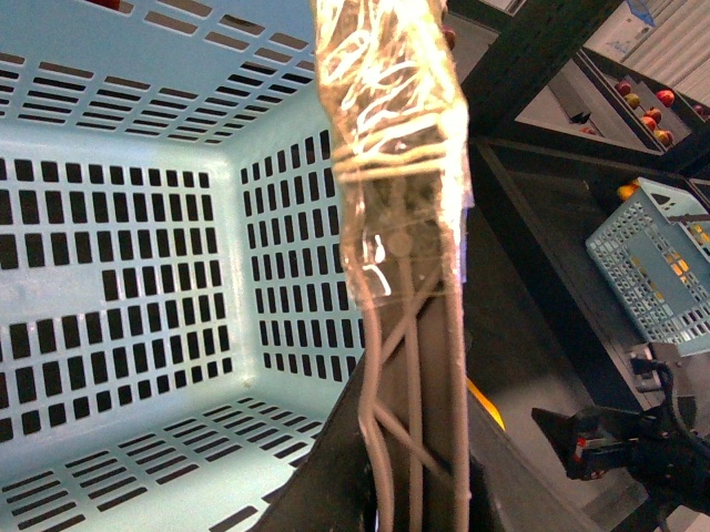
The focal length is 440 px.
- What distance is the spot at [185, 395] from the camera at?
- 322 millimetres
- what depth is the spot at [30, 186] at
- 278 millimetres
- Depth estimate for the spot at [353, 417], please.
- 77 millimetres
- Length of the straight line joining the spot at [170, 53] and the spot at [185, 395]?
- 226 millimetres
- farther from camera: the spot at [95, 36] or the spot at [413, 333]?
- The spot at [95, 36]
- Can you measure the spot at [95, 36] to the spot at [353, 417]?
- 218 millimetres
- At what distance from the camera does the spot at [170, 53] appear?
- 222 millimetres
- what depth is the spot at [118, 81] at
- 236 millimetres
